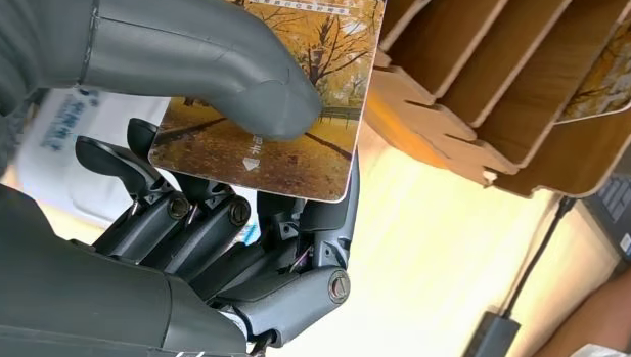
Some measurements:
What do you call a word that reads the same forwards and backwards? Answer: A palindrome
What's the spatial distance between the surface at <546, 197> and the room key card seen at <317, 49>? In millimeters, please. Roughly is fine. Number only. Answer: 385
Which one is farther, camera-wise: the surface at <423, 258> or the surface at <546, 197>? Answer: surface at <546, 197>
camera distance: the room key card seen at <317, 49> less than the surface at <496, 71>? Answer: yes
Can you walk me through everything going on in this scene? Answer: A dark grey robotic hand is holding a card printed with an autumn tree scene above a light-coloured tabletop. To the right is a brown slotted holder with another picture card partly in view, and a black cable with a small black box lies below it. A white package with blue printing sits on the left, and part of a keyboard shows at the right edge.
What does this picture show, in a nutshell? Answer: It shows a robotic hand gripping a card with an autumn picture on it, next to a brown slotted holder on a table.
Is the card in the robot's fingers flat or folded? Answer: The card is flat and unfolded.
